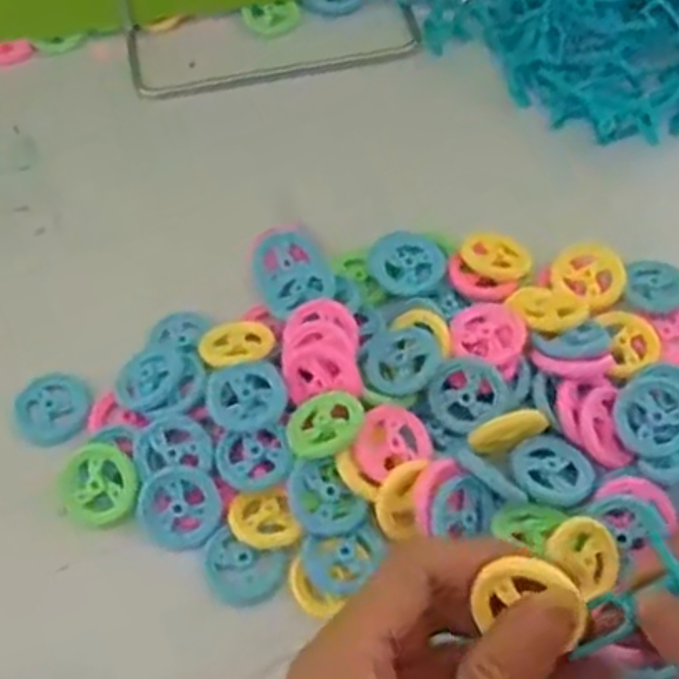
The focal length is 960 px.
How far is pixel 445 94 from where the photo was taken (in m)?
0.480

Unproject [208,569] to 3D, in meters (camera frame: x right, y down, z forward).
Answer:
(-0.047, 0.082, 0.345)

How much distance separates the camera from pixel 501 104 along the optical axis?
47.2 cm

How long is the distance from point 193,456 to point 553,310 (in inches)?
5.96

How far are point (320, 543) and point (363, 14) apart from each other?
29.1 centimetres

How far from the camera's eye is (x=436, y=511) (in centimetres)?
34.0

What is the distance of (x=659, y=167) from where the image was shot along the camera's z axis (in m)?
0.449

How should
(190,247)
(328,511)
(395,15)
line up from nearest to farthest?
(328,511), (190,247), (395,15)

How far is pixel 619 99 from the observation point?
455 mm

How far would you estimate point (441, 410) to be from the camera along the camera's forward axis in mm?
367

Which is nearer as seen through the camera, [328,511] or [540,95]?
[328,511]

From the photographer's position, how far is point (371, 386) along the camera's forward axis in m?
0.368

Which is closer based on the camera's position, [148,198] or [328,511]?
[328,511]

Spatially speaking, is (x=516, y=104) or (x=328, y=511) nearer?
(x=328, y=511)

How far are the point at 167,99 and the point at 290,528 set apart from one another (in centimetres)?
24.5

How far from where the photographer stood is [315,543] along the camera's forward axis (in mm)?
343

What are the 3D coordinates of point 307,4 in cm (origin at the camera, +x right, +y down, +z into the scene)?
(-1.7, -18.0, 50.9)

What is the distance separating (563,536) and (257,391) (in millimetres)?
121

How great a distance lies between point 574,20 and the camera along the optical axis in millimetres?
465

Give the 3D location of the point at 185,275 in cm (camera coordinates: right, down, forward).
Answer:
(-7.0, -2.9, 43.6)

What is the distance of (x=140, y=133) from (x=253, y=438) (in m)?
0.193

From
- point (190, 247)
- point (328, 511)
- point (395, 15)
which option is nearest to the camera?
point (328, 511)

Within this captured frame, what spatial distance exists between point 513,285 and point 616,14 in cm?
16.4
